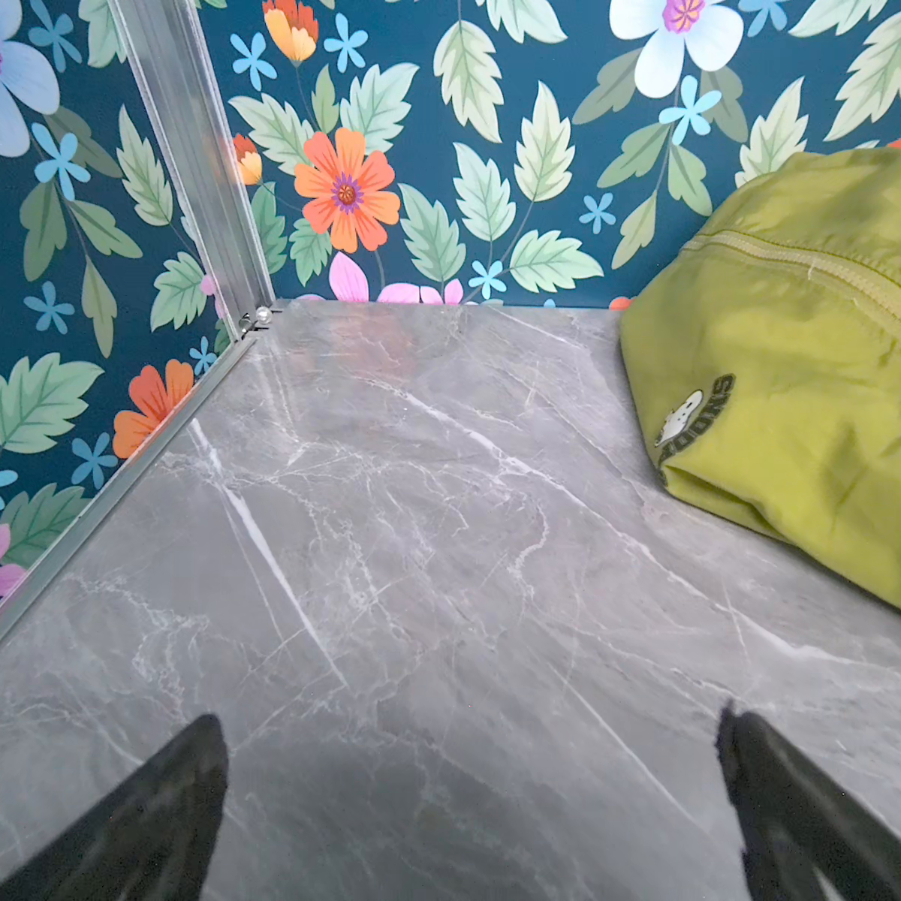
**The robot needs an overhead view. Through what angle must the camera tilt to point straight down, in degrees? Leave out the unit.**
50

